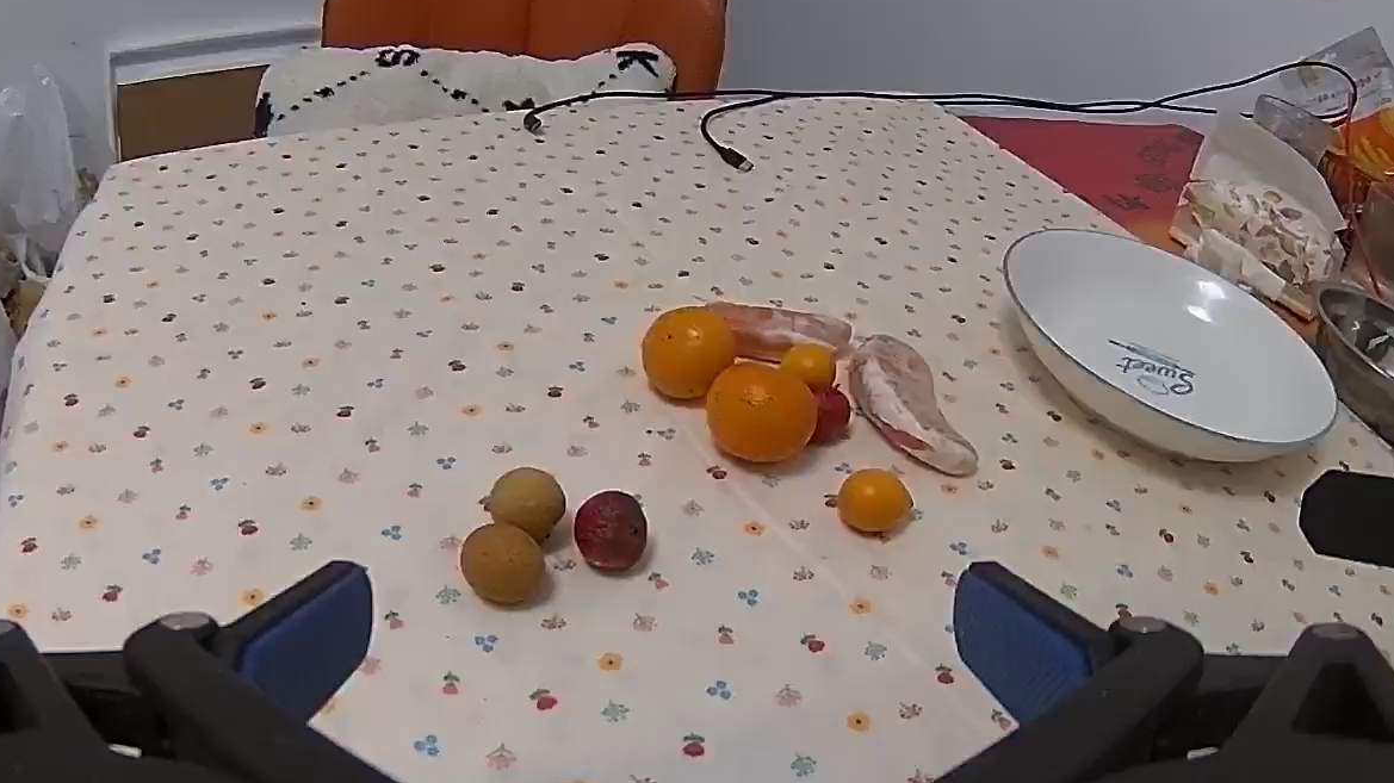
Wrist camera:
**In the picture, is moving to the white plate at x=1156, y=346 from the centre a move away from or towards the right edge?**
towards

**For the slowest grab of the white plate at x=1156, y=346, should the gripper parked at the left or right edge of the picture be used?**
left

